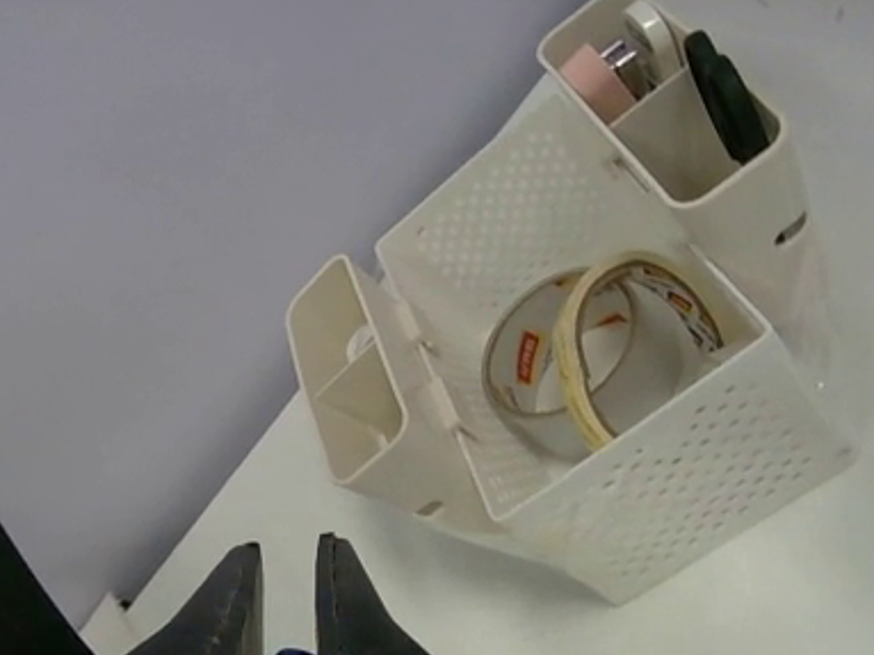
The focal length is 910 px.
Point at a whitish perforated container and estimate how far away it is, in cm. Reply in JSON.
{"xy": [560, 195], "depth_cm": 47.4}
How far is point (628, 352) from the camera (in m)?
0.407
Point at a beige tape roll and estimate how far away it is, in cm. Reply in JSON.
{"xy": [646, 270], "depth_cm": 40.5}
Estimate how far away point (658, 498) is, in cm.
34.7
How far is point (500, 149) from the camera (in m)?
0.452
